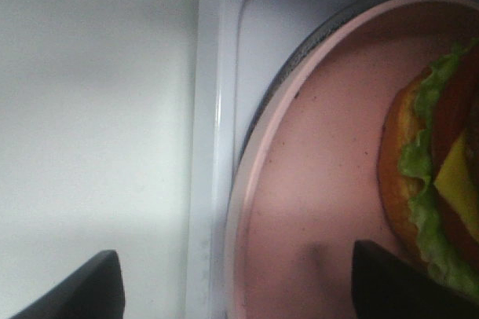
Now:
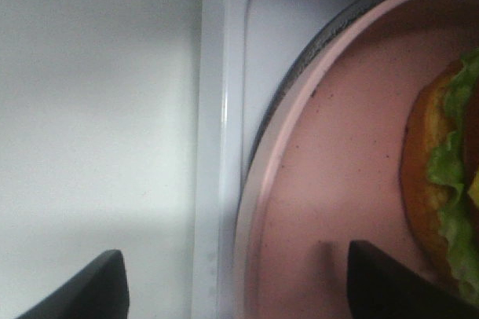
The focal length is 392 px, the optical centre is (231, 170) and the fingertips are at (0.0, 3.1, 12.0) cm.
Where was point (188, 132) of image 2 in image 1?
[184, 131]
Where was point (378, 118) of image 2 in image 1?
[358, 118]
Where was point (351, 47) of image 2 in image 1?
[333, 53]
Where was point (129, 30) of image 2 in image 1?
[128, 34]
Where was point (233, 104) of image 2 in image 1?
[226, 105]
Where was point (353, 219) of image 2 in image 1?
[335, 213]
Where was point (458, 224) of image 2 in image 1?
[427, 212]
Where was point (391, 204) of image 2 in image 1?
[369, 197]
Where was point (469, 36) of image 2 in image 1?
[441, 44]
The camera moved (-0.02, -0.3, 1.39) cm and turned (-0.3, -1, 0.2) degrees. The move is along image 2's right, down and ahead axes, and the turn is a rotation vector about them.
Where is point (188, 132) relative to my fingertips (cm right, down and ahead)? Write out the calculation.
In image 1: (184, 131)
Lens distortion: small
With the camera's turn undone = (184, 131) rotated by (0.3, 1, -0.2) degrees = (191, 129)
Disparity in x = 191 - 188 = 3 px, too small to triangulate
Estimated depth ~ 18.2 cm
Right of the camera = (x - centre x) * depth / focal length = (188 - 231) * 18.2 / 392 = -2.0 cm
Down from the camera = (y - centre y) * depth / focal length = (132 - 170) * 18.2 / 392 = -1.8 cm
Offset = (right, down, depth) - fingertips = (-2.0, -1.8, 18.2) - (0.0, 3.1, 12.0) = (-2.0, -4.9, 6.2) cm
Between the fingers? no
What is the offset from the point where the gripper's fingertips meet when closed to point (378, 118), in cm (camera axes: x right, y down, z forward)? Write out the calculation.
In image 1: (358, 118)
Lens distortion: small
With the camera's turn undone = (358, 118) rotated by (0.3, 1, -0.2) degrees = (366, 115)
Disparity in x = 366 - 378 = -12 px
Pixels from centre = 366 - 231 = 135 px
Depth = (focal length * move right - pixels from centre * move ahead) / disparity = (392 * (-0.02) - 135 * 1.39) / (-12) = (-7.84 - 187.65) / (-12) = -195.49 / (-12) = 16.3 cm
Right of the camera = (x - centre x) * depth / focal length = (378 - 231) * 16.3 / 392 = 6.1 cm
Down from the camera = (y - centre y) * depth / focal length = (118 - 170) * 16.3 / 392 = -2.2 cm
Offset = (right, down, depth) - fingertips = (6.1, -2.2, 16.3) - (0.0, 3.1, 12.0) = (6.1, -5.3, 4.3) cm
Between the fingers? no
